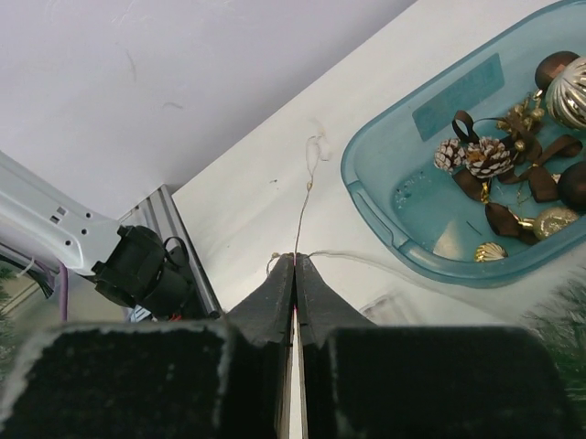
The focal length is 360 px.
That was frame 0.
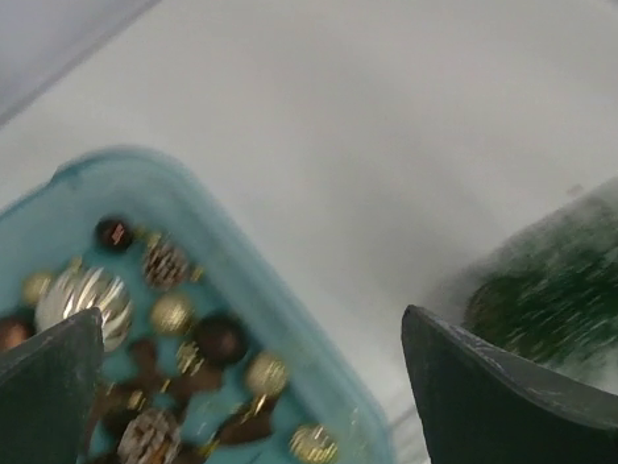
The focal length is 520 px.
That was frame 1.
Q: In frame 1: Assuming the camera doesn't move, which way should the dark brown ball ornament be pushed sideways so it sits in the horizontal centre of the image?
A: Right.
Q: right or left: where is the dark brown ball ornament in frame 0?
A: Right.
